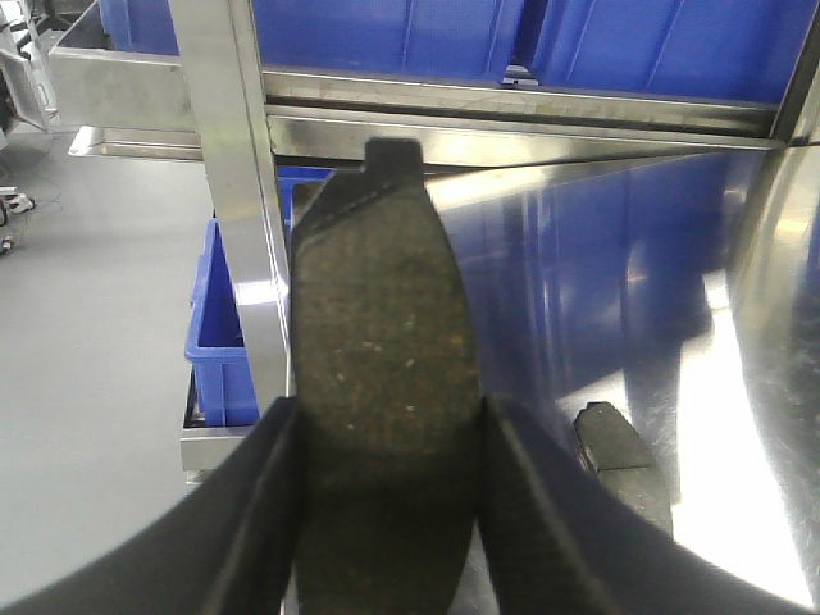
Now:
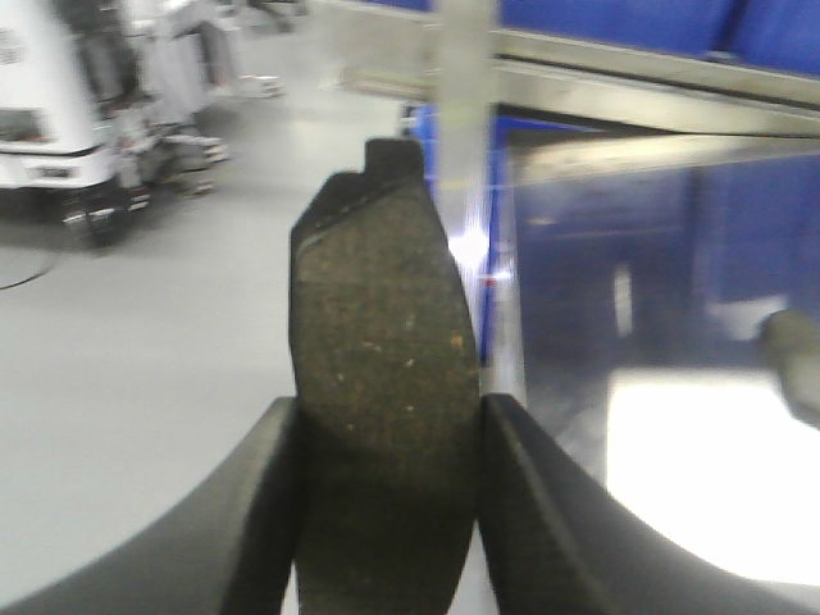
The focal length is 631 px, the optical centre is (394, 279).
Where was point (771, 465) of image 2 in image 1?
out of view
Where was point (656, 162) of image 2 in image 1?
[461, 208]
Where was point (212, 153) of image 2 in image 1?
[15, 203]
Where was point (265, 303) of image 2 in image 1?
[90, 374]
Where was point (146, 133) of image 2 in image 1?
out of view
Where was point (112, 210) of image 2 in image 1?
out of view
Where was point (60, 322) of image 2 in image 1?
out of view
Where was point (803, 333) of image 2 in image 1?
[626, 427]
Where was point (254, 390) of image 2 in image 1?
[82, 484]
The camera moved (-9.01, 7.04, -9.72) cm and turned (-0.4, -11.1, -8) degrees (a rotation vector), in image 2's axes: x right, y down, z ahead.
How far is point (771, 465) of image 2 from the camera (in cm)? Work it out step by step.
In image 1: out of view, so can't triangulate
Depth by eye ≈ 36.1 cm
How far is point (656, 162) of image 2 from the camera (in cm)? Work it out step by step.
In image 1: (461, 208)
Lens distortion: small
With the camera's turn undone = (461, 208) rotated by (0.4, 11.1, 8) degrees = (599, 220)
Shift in y = 220 − 162 = 58 px
Pixels from centre = 220 − 279 = -59 px
Depth = (focal length × move down − pixels from centre × move ahead) ÷ shift = (631 × 7.04 − (-59) × (-9.72)) ÷ 58 = (4442.24 − 573.48) ÷ 58 = 3868.76 ÷ 58 = 66.7 cm
